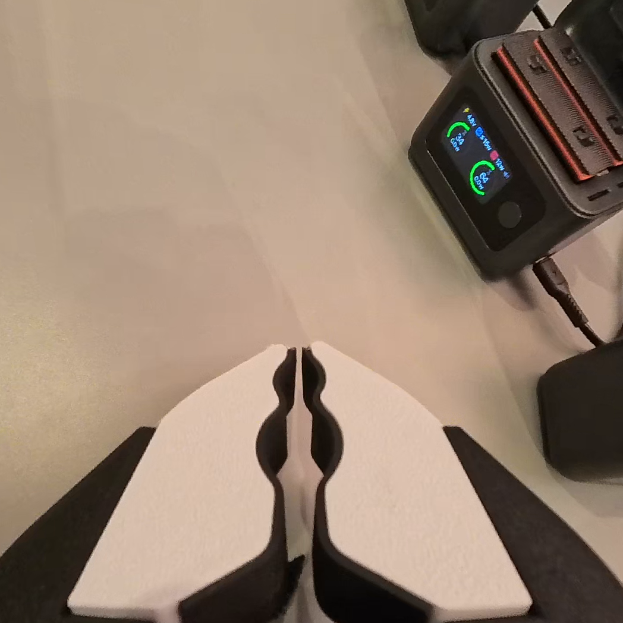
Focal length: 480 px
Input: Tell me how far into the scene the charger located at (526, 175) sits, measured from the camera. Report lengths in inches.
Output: 7.1
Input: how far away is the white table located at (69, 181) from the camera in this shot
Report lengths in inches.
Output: 6.6
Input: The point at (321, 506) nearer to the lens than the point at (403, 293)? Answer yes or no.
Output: yes
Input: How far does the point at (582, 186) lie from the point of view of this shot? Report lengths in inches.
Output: 6.9
